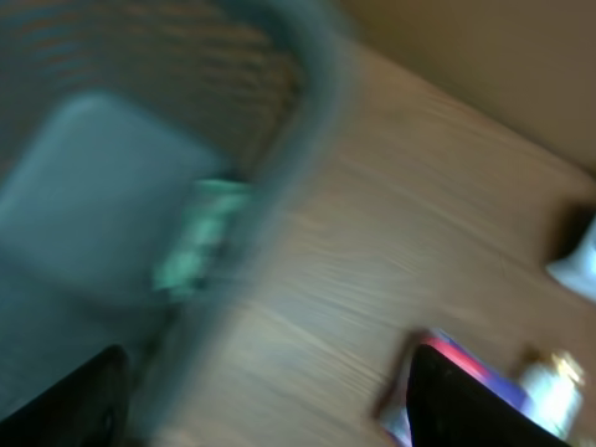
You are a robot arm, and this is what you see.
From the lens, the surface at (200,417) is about 44 centimetres away.
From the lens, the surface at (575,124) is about 54 centimetres away.
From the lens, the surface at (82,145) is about 46 centimetres away.
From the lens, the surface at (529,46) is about 48 centimetres away.
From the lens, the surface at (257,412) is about 45 centimetres away.
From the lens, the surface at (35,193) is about 44 centimetres away.
